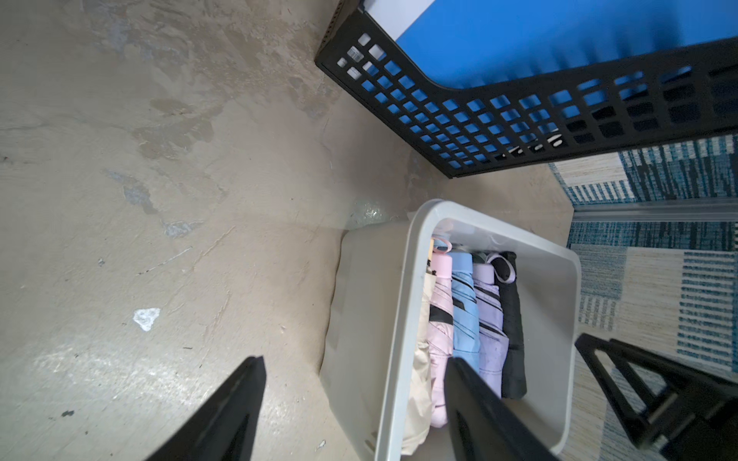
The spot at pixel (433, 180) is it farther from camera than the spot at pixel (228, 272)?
Yep
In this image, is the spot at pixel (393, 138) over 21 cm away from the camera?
Yep
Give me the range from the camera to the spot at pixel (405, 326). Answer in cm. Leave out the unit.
16.1
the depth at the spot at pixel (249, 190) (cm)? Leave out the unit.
25.0
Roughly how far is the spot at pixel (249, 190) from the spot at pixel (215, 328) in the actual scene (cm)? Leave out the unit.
12.2
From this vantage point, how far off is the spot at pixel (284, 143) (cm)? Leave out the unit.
26.7
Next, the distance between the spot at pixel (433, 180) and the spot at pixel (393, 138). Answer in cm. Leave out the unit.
9.2
